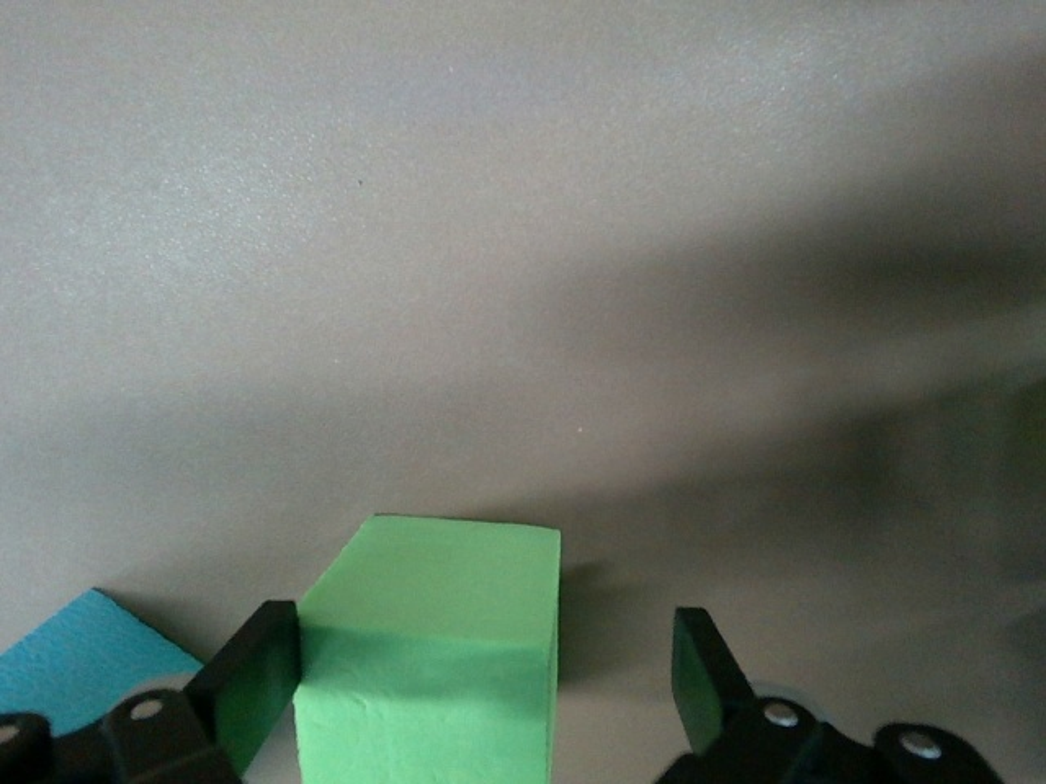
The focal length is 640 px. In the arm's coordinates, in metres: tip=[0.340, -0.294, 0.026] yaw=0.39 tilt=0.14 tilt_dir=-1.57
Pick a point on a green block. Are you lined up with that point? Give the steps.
Green block: pixel (432, 655)
Going straight down, the gripper lands at: (488, 638)
Gap right in the picture ≈ -0.009 m
Gap up in the picture ≈ 0.013 m (measured parallel to the ground, though from here the point appears below the landing spot)
Picture right, in the arm's axes = (cos(yaw), sin(yaw)) = (cos(0.39), sin(0.39)) = (0.925, 0.380)
Picture up, in the arm's axes = (-sin(yaw), cos(yaw)) = (-0.380, 0.925)
Move = gap right · picture right + gap up · picture up = -0.009 · (0.925, 0.380) + 0.013 · (-0.380, 0.925) = (-0.013, 0.009) m
New position = tip + move = (0.340, -0.294) + (-0.013, 0.009) = (0.327, -0.285) m
Distance to move = √((-0.013)² + 0.009²) = 0.016 m
Lined up (within 0.02 m)? 0.016 < 0.02, so yes
